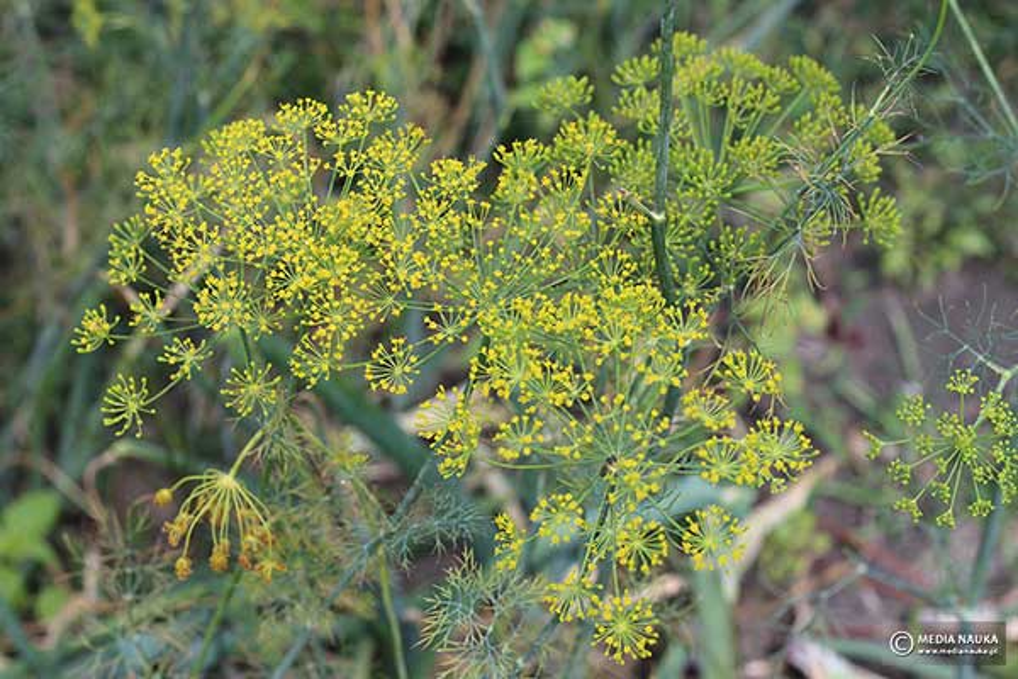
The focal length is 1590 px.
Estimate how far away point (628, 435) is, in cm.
50.7
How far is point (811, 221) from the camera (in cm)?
52.9
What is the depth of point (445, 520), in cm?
55.5
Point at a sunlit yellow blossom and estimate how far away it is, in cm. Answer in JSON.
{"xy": [626, 628], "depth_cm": 49.4}
